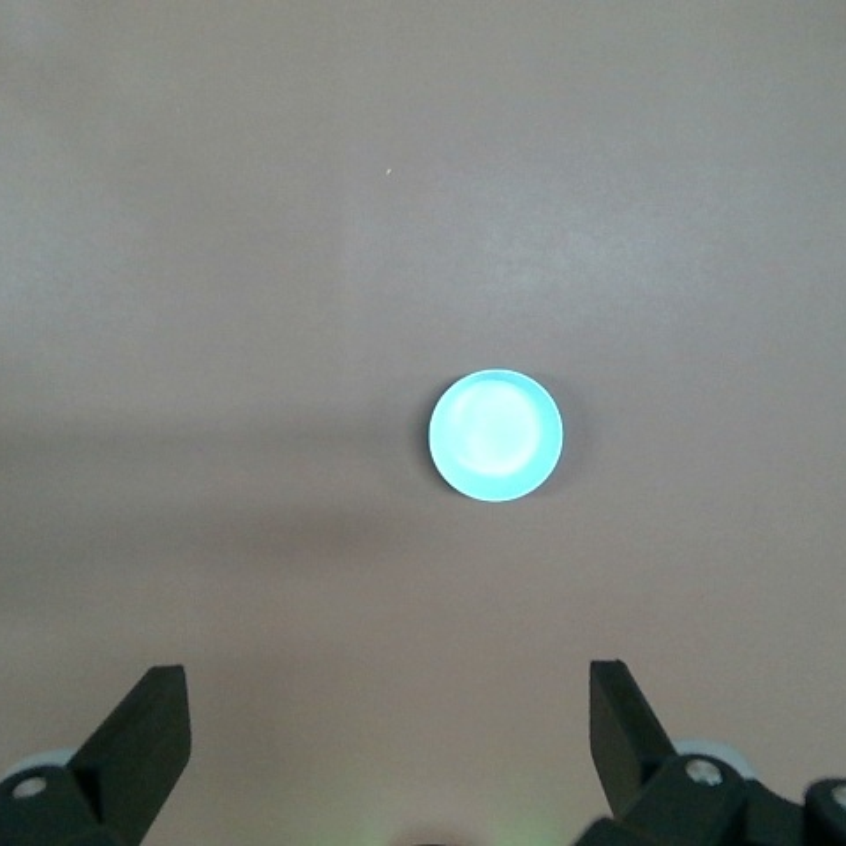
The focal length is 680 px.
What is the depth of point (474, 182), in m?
0.615
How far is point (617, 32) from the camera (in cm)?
59.5
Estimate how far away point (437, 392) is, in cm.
64.4
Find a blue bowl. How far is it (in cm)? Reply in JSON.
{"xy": [494, 423], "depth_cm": 63.4}
